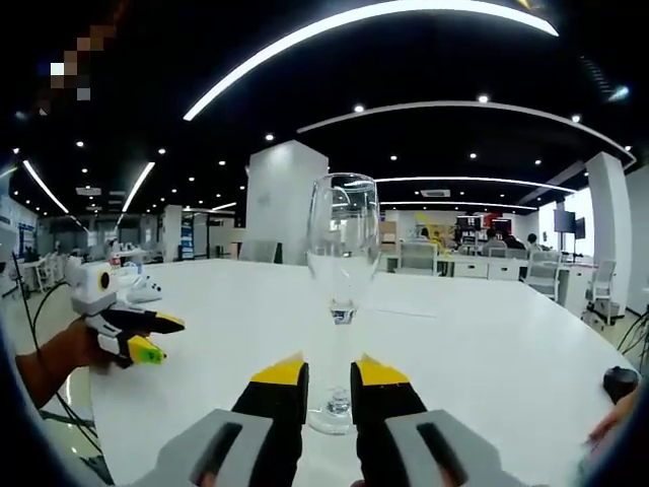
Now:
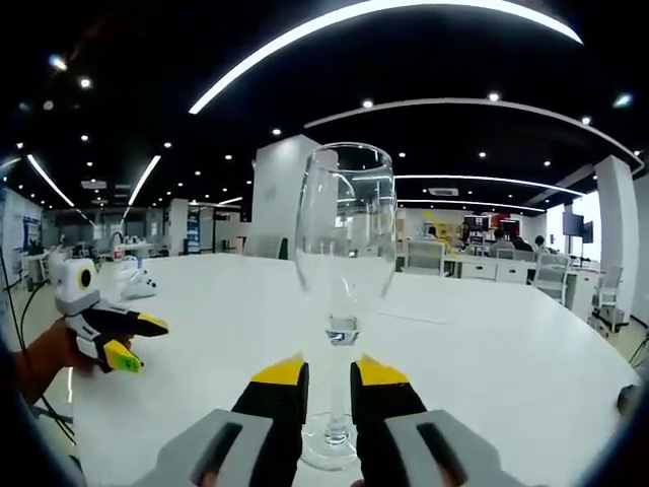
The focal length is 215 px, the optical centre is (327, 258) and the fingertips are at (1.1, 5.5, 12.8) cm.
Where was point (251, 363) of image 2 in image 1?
[254, 360]
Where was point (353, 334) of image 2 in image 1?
[351, 312]
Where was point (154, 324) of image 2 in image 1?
[171, 321]
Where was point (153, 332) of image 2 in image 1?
[170, 329]
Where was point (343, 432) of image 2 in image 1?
[345, 402]
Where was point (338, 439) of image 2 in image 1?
[341, 409]
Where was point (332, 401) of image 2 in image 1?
[334, 379]
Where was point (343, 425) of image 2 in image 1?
[345, 397]
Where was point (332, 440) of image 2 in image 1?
[336, 410]
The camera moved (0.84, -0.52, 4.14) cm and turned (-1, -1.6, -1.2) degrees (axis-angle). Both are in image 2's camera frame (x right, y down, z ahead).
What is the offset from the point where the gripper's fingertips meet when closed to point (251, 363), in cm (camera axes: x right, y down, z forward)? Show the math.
Match in image 1: (254, 360)
Lens distortion: too large to triangulate
Depth ≈ 25.3 cm
Right of the camera ≈ -10.1 cm
Down from the camera ≈ 14.2 cm
From the fingertips = (right, down, depth) - fingertips = (-10.1, 14.2, 25.3) - (1.1, 5.5, 12.8) = (-11.2, 8.7, 12.5) cm
Would the fingertips close on that exact spot? no
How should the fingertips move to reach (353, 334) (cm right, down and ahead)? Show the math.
Match in image 1: (351, 312)
Lens distortion: too large to triangulate
Depth ≈ 10.8 cm
Right of the camera ≈ 1.4 cm
Down from the camera ≈ 4.0 cm
From the fingertips = (right, down, depth) - fingertips = (1.4, 4.0, 10.8) - (1.1, 5.5, 12.8) = (0.3, -1.5, -2.0) cm
Would the fingertips close on that exact spot? maybe
